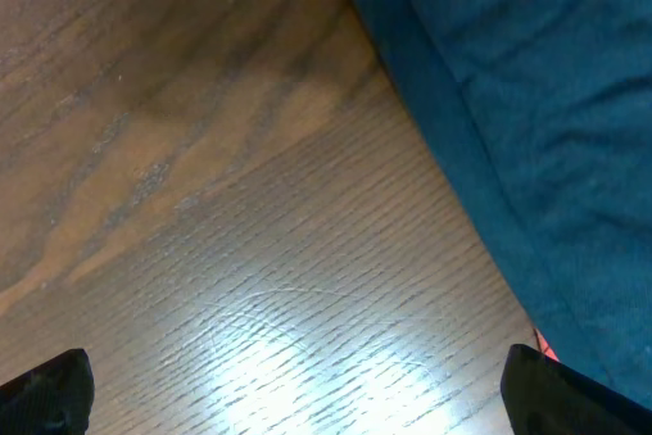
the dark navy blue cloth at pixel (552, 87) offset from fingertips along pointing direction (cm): 9.7
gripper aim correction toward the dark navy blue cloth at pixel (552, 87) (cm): right 10.0; up 5.5
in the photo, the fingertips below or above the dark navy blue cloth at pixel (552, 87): below
